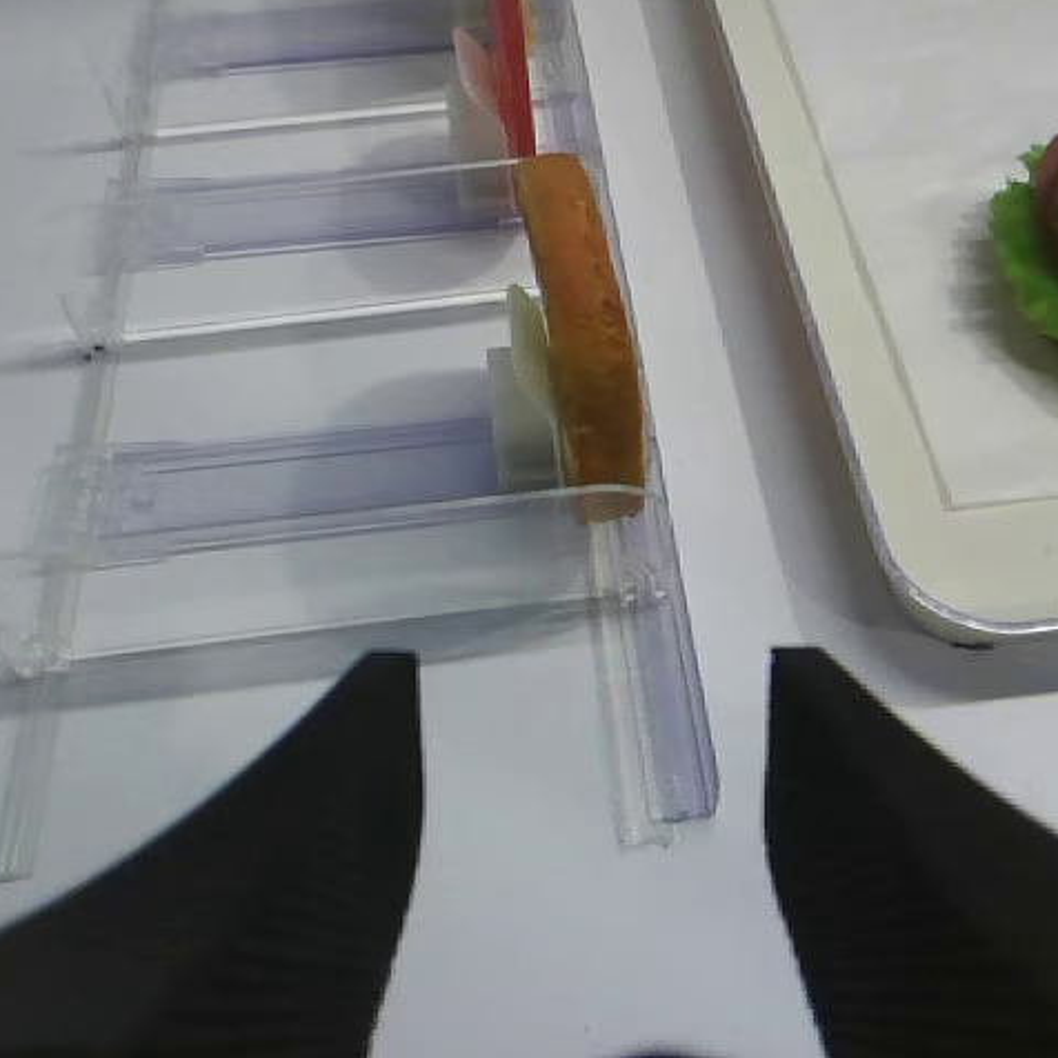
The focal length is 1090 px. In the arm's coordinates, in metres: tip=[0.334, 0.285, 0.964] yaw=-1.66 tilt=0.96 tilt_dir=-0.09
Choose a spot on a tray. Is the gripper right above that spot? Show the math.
Tray: pixel (1025, 567)
Spot straight below the gripper: (587, 974)
Offset right in the image ≈ 0.126 m
Offset up in the image ≈ 0.106 m
Image right, in the arm's axes = (cos(yaw), sin(yaw)) = (cos(-1.66), sin(-1.66)) = (-0.089, -0.996)
Image up, in the arm's axes = (-sin(yaw), cos(yaw)) = (0.996, -0.089)
Move = offset right * image right + offset up * image up = 0.126 * (-0.089, -0.996) + 0.106 * (0.996, -0.089) = (0.094, -0.135) m
New position = tip + move = (0.334, 0.285) + (0.094, -0.135) = (0.428, 0.150) m
Distance to move = sqrt(0.094^2 + (-0.135)^2) = 0.165 m
Lined up (within 0.02 m)? 0.165 >= 0.02, so no
